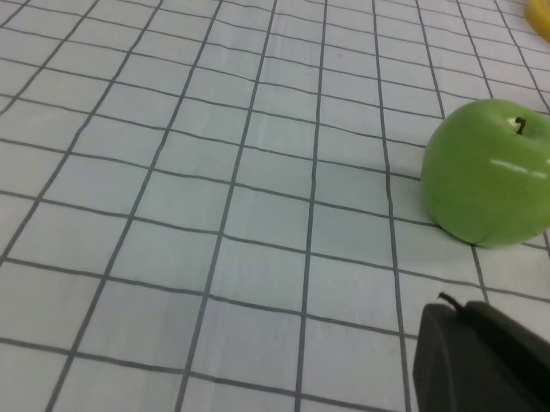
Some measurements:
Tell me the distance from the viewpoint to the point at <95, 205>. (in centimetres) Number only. 26.5
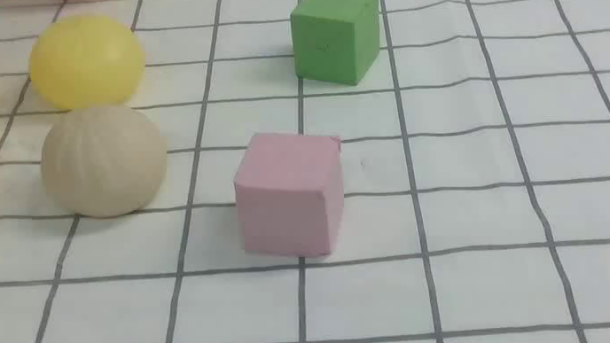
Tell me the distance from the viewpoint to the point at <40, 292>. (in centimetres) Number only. 31.4
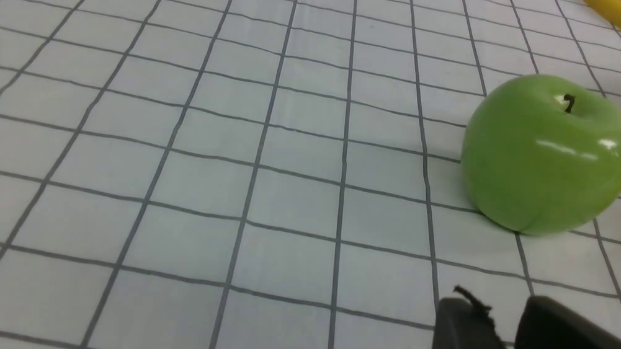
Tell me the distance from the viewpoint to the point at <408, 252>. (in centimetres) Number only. 27.6
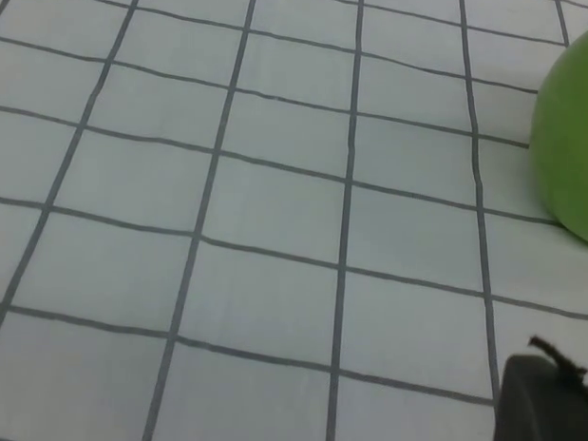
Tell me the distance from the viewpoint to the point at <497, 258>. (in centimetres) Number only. 29.0
